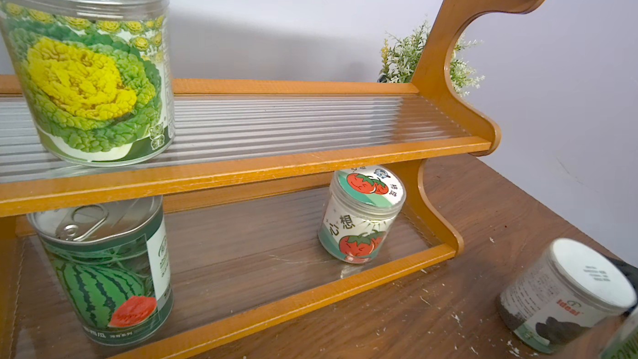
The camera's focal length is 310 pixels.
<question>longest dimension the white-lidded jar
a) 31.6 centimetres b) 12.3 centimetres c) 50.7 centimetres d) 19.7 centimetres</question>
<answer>b)</answer>
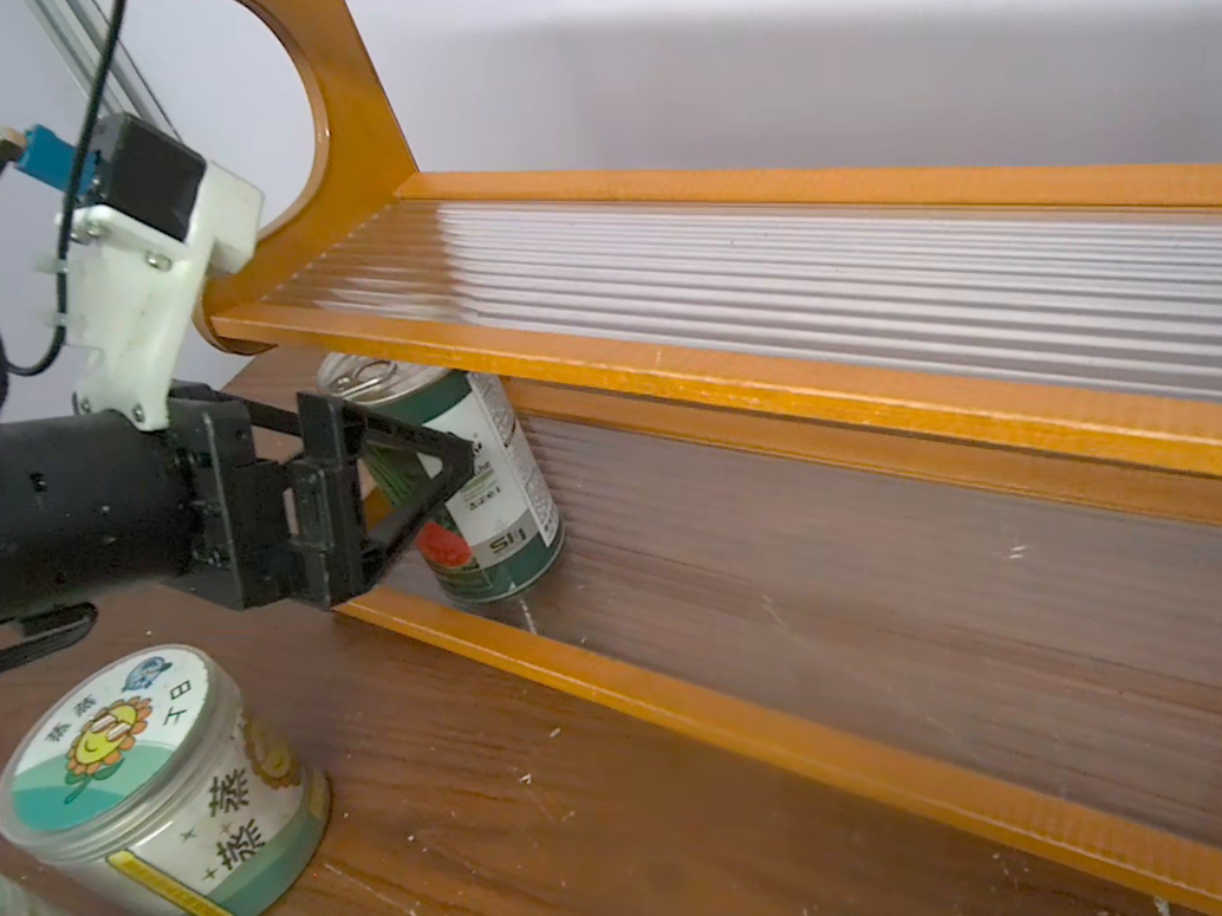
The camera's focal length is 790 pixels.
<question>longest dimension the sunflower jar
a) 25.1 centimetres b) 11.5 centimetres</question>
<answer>b)</answer>
